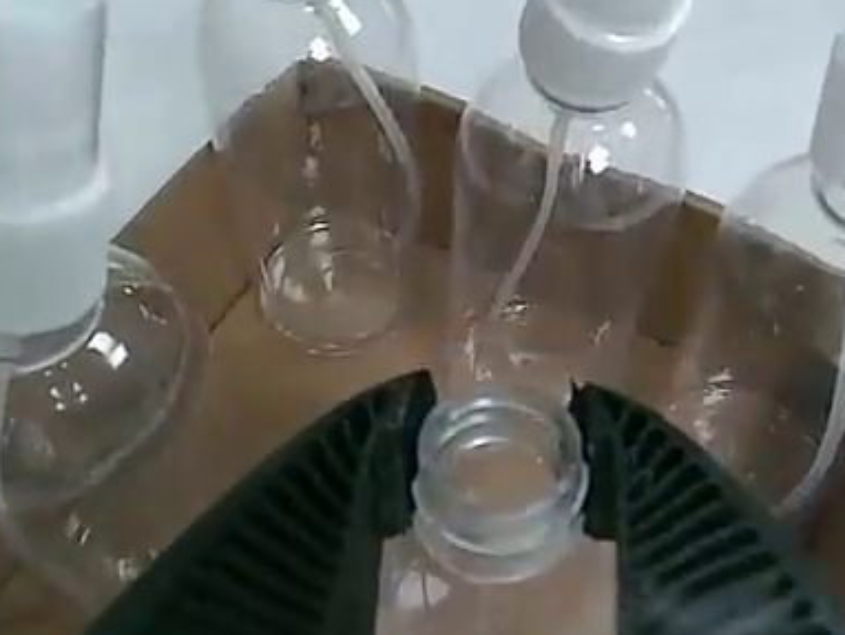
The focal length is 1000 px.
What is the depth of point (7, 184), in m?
0.11
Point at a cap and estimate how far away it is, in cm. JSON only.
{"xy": [1, 253], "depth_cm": 11.6}
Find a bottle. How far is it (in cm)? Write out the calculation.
Pixel: (310, 76)
Endpoints: (199, 57), (408, 19)
Size in the image = √((408 - 199)² + (57 - 19)²) = 212 px
Real size ≈ 3.9 cm
Depth = focal length · real size / size in the image = 1000 · 3.9 / 212 = 18.4 cm
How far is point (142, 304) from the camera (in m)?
0.15
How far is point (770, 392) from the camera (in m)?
0.18
